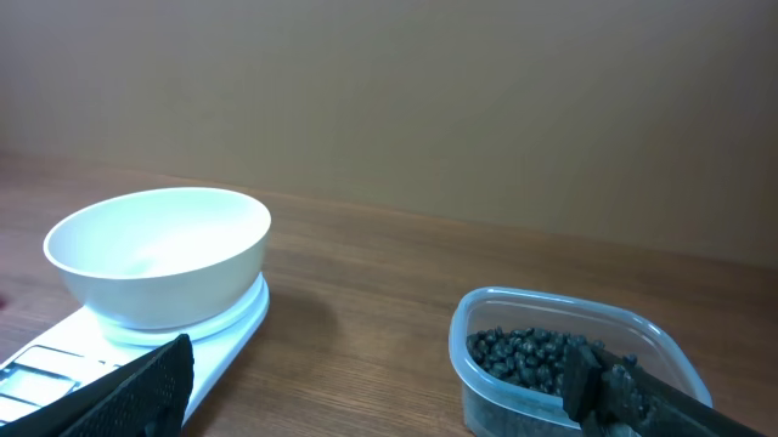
Say whether the arm needs to shift left or right to align with the white scale at x=88, y=346.
(A) left (B) right
(A)
Side offset from my fingertips to the white bowl at x=154, y=254?
(A) left: 0.23 m (B) right: 0.23 m
(A)
Along the approach direction, how far is the white scale at x=88, y=346 past the fingertips?
(A) 0.16 m (B) 0.50 m (C) 0.24 m (D) 0.34 m
(A)
If we only count the gripper's forward direction, how far is the white bowl at x=154, y=254 from the fingertips?
(A) 0.52 m (B) 0.37 m (C) 0.74 m (D) 0.26 m
(D)
